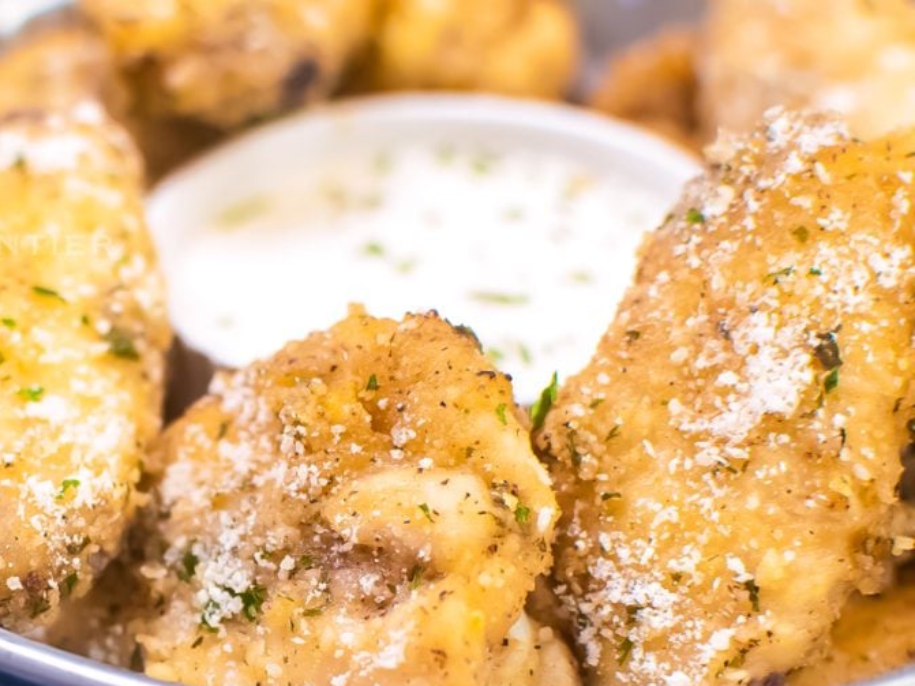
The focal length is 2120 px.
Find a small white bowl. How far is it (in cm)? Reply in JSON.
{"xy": [426, 257], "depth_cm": 28.1}
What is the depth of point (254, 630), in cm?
22.2
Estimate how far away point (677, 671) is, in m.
0.220
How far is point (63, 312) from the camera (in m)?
0.242
